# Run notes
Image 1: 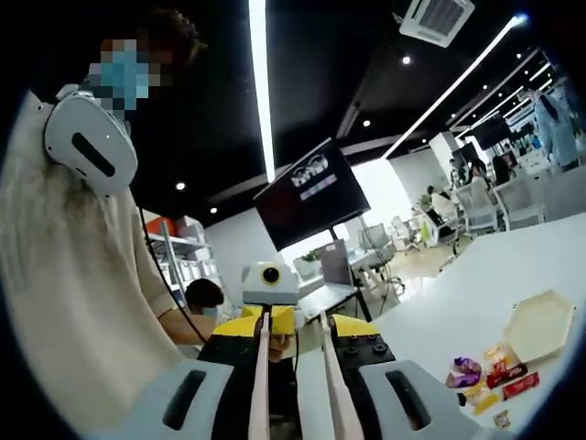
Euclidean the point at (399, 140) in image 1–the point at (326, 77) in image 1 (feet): 10.2
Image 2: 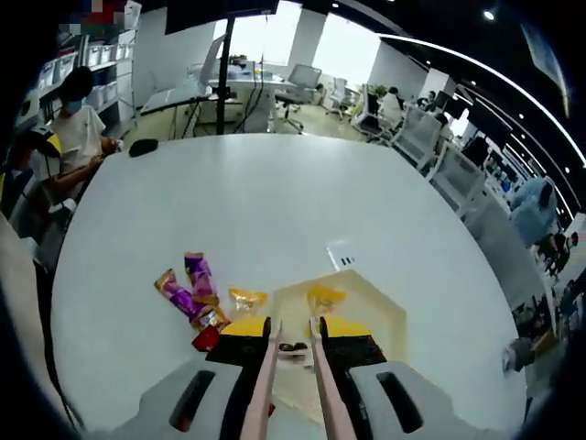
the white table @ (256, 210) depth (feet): 1.1
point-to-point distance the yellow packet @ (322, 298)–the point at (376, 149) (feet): 2.3
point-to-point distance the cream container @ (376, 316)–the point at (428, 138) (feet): 6.1
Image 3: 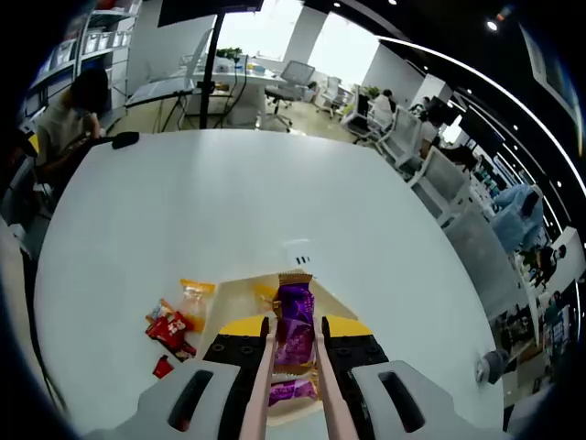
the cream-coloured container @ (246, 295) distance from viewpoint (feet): 0.8
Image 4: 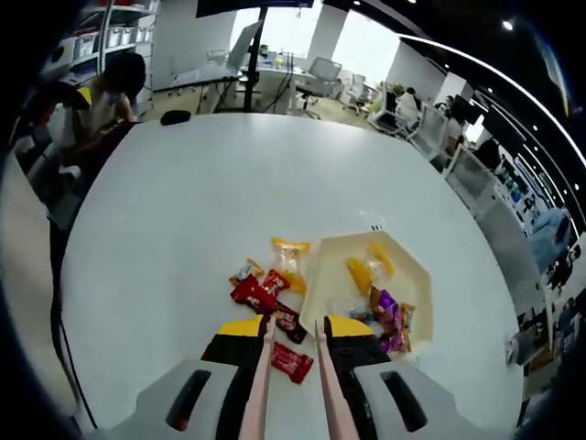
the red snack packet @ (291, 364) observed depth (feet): 0.6
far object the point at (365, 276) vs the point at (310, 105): point at (310, 105)
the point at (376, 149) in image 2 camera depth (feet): 2.4
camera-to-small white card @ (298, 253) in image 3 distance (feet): 1.1
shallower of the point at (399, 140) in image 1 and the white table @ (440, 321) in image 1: white table @ (440, 321) in image 1
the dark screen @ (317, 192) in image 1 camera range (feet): 2.8
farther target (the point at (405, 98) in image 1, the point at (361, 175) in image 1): point at (361, 175) in image 1
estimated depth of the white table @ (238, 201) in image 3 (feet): 1.2
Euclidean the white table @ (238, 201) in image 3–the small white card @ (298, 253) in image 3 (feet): 0.5
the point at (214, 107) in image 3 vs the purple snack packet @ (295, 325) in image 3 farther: point at (214, 107) in image 3
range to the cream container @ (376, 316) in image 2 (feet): 0.8
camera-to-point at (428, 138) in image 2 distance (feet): 4.6
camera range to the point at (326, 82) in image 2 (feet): 11.8
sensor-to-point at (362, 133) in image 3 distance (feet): 6.4
